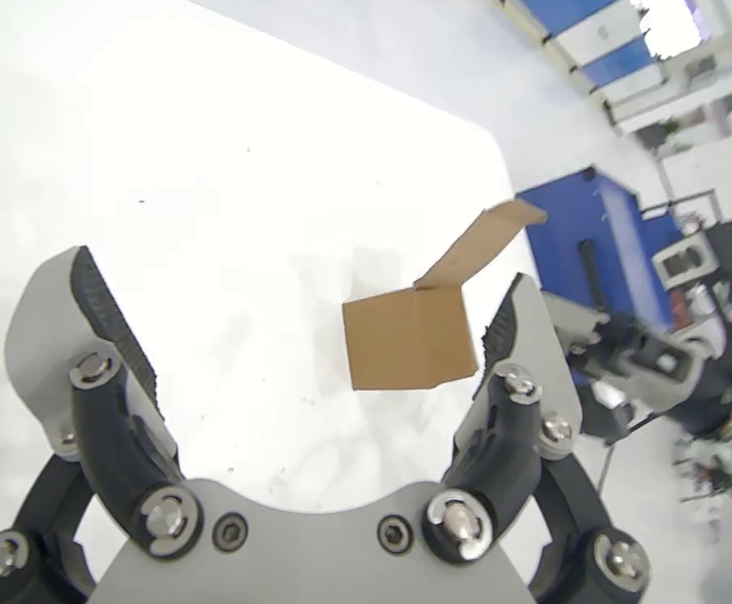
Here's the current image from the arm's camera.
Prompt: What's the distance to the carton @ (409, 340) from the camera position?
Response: 12.6 inches

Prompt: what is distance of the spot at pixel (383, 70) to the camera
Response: 72.9 inches

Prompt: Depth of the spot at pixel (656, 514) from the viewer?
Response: 153.1 inches

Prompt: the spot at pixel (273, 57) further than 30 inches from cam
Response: no

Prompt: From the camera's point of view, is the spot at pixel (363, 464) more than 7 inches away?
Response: yes

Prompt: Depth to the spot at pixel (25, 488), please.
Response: 6.8 inches

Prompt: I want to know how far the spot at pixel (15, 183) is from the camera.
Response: 7.2 inches

